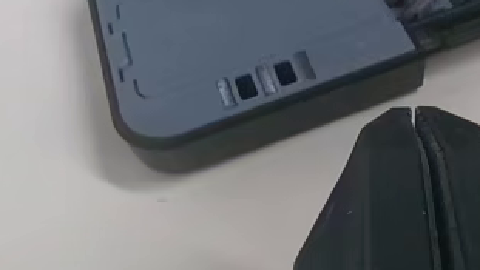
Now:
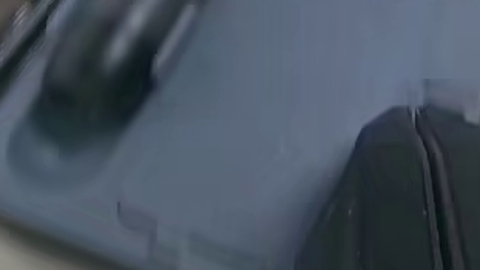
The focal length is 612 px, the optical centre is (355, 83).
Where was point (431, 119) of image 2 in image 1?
on the gripper
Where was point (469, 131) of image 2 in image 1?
on the gripper
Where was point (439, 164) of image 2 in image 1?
on the gripper
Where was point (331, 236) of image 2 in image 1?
on the gripper
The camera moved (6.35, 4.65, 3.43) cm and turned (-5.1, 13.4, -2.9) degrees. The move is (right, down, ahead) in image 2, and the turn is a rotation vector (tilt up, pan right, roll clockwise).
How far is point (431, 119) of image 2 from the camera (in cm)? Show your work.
Match in image 1: it moves with the camera, so can't triangulate
Estimated depth: about 8.2 cm
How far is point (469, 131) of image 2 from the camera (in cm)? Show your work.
Match in image 1: it moves with the camera, so can't triangulate
Estimated depth: about 7.9 cm
